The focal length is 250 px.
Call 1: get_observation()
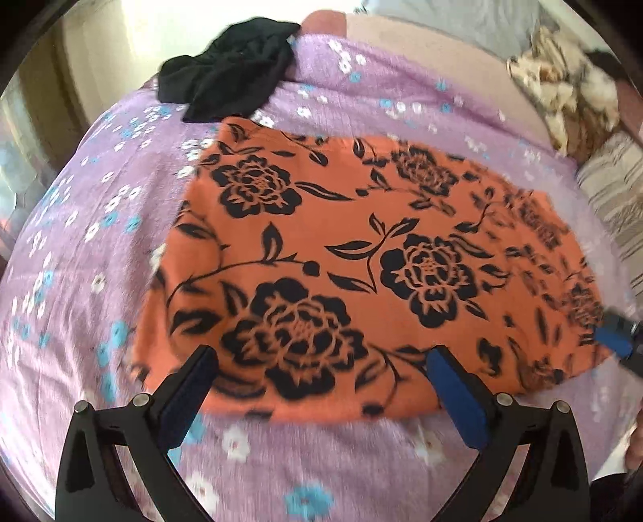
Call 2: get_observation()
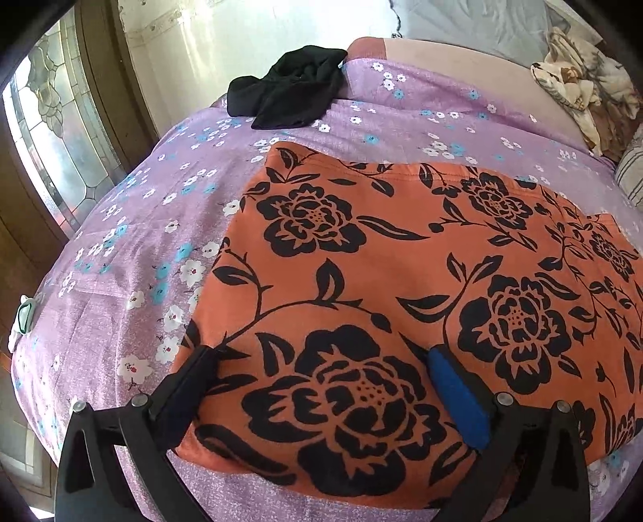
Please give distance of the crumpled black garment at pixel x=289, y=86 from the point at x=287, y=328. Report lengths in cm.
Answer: Approximately 48.7 centimetres.
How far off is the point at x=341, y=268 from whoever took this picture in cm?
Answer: Roughly 13.3 centimetres.
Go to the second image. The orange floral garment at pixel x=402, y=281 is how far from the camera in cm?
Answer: 12.9 centimetres or so.
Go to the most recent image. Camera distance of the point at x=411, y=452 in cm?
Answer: Depth: 6.8 centimetres.
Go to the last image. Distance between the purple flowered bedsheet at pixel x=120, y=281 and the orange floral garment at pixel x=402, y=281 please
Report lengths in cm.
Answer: It comes to 24.1 centimetres.
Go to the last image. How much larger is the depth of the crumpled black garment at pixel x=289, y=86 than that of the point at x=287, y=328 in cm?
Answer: Close to 27.5 centimetres.
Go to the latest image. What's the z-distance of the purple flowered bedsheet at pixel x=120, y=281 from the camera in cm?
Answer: 17.8 centimetres, roughly.
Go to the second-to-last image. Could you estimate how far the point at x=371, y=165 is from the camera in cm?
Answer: Maybe 22.1 centimetres.
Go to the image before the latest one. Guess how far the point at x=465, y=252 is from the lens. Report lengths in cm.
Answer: Close to 17.0 centimetres.
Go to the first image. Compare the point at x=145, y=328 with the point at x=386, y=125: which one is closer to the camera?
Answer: That's the point at x=145, y=328.
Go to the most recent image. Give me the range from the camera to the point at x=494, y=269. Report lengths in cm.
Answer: Roughly 12.5 centimetres from the viewpoint.
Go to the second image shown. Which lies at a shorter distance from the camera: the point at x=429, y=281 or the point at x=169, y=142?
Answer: the point at x=429, y=281
